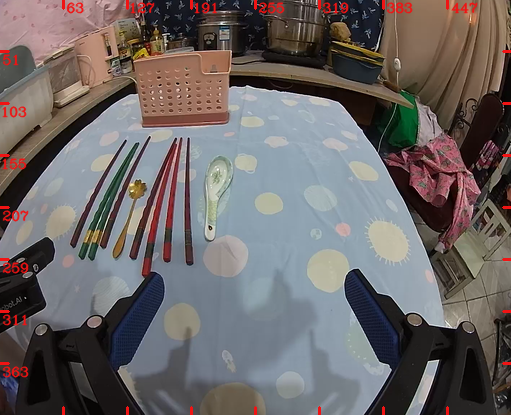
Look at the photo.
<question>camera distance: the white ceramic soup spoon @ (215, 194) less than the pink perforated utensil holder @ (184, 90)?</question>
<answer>Yep.</answer>
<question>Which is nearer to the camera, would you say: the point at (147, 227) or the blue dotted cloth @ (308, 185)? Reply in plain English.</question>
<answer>The point at (147, 227) is nearer the lens.</answer>
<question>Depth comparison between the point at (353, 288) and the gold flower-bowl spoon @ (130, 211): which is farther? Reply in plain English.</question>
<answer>It would be the gold flower-bowl spoon @ (130, 211).</answer>
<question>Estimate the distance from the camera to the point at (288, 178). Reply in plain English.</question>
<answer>Around 0.309 m.</answer>
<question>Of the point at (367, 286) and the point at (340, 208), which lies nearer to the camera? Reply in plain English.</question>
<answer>The point at (367, 286) sits closer.</answer>
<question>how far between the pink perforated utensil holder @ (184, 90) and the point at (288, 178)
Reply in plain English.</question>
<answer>The distance is about 0.256 m.</answer>
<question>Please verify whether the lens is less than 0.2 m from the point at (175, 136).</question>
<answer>Nope.</answer>
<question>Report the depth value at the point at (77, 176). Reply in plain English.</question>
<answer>Around 0.298 m.</answer>
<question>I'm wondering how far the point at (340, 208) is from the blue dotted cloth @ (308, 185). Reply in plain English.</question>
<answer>Just about 0.055 m.</answer>
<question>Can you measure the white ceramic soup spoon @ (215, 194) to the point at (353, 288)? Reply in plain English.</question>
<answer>About 0.215 m, straight-line.</answer>
